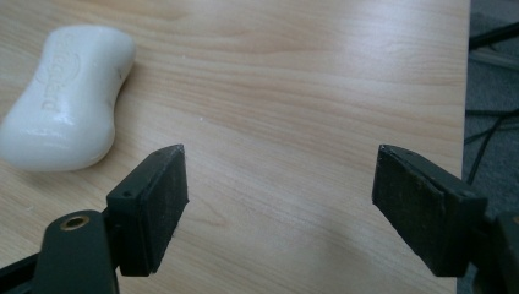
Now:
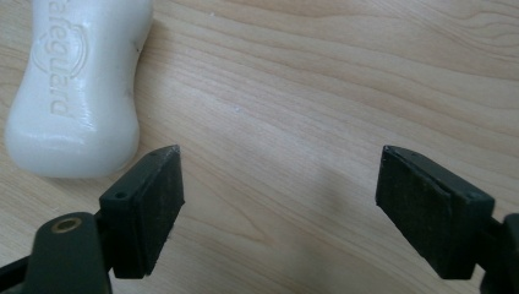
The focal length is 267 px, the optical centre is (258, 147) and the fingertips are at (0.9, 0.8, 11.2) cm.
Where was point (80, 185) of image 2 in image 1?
[52, 184]
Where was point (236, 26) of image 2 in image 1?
[202, 63]
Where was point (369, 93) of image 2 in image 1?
[311, 101]
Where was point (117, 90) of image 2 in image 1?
[98, 98]
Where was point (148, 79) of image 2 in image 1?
[128, 102]
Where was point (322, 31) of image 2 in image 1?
[271, 62]
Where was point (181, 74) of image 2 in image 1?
[155, 97]
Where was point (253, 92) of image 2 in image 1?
[214, 106]
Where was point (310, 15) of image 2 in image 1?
[260, 52]
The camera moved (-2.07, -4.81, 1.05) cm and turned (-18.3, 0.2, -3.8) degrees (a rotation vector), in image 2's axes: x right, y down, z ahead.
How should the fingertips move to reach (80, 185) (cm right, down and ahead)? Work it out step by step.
Same point in image 1: (52, 184)
Lens distortion: small
With the camera's turn undone = (52, 184) rotated by (18.3, -0.2, 3.8) degrees = (48, 84)
Disparity in y = 84 − 185 = -101 px
Pixels from centre = 84 − 147 = -63 px
Depth = (focal length × move down − pixels from centre × move ahead) ÷ disparity = (267 × (-4.81) − (-63) × 1.05) ÷ (-101) = (-1284.27 − (-66.15)) ÷ (-101) = -1218.12 ÷ (-101) = 12.1 cm
Right of the camera = (x − centre x) × depth ÷ focal length = (80 − 258) × 12.1 ÷ 267 = -8.1 cm
Down from the camera = (y − centre y) × depth ÷ focal length = (185 − 147) × 12.1 ÷ 267 = 1.7 cm
From the fingertips = (right, down, depth) − fingertips = (-8.1, 1.7, 12.1) − (0.9, 0.8, 11.2) = (-9.0, 0.9, 0.9) cm
Between the fingers? no
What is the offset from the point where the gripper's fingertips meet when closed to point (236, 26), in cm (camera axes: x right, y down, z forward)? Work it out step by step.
Same point in image 1: (202, 63)
Lens distortion: small
With the camera's turn undone = (202, 63) rotated by (18.3, -0.2, 3.8) degrees = (201, -50)
Disparity in y = -50 − 26 = -76 px
Pixels from centre = -50 − 147 = -197 px
Depth = (focal length × move down − pixels from centre × move ahead) ÷ disparity = (267 × (-4.81) − (-197) × 1.05) ÷ (-76) = (-1284.27 − (-206.85)) ÷ (-76) = -1077.42 ÷ (-76) = 14.2 cm
Right of the camera = (x − centre x) × depth ÷ focal length = (236 − 258) × 14.2 ÷ 267 = -1.2 cm
Down from the camera = (y − centre y) × depth ÷ focal length = (26 − 147) × 14.2 ÷ 267 = -6.4 cm
From the fingertips = (right, down, depth) − fingertips = (-1.2, -6.4, 14.2) − (0.9, 0.8, 11.2) = (-2.1, -7.2, 3.0) cm
Between the fingers? no
